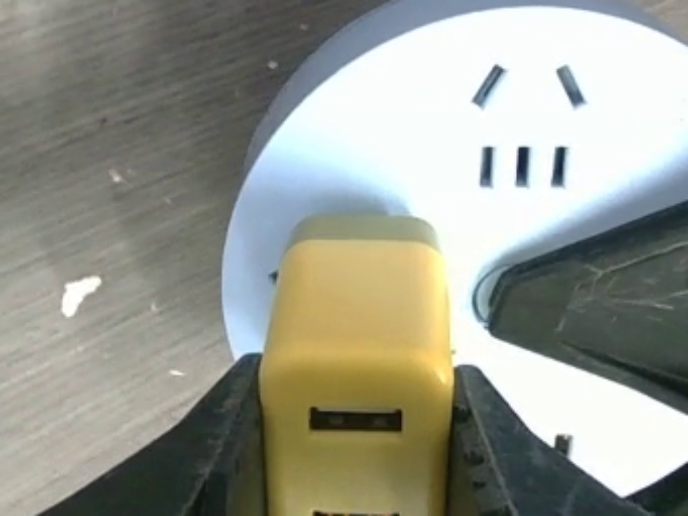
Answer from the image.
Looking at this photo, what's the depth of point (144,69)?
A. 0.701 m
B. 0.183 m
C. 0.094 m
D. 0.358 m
B
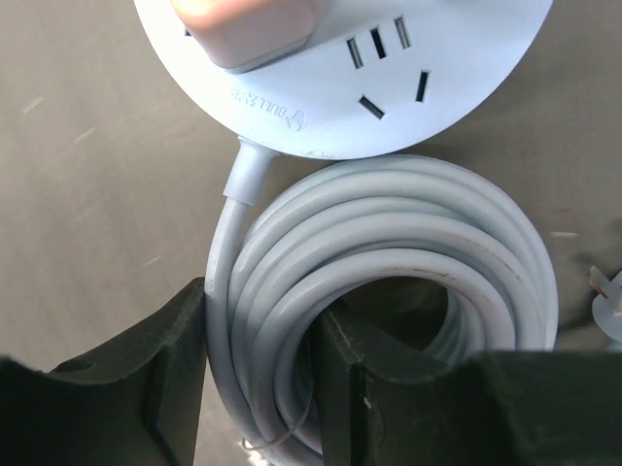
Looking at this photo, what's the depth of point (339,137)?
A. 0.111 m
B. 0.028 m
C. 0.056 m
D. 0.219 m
A
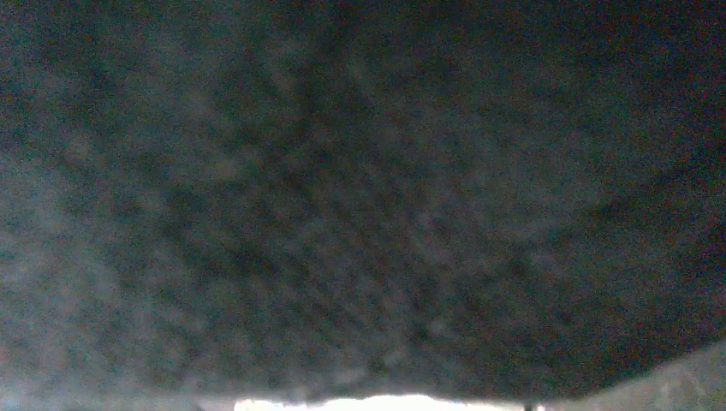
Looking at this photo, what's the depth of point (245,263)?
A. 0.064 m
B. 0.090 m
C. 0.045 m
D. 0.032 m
C
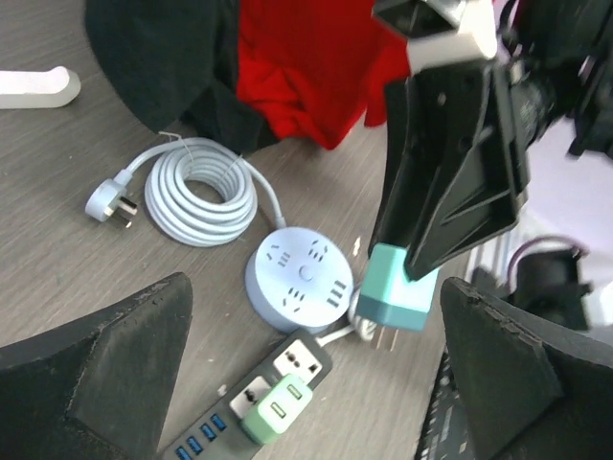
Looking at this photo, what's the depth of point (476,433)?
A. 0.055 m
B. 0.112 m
B
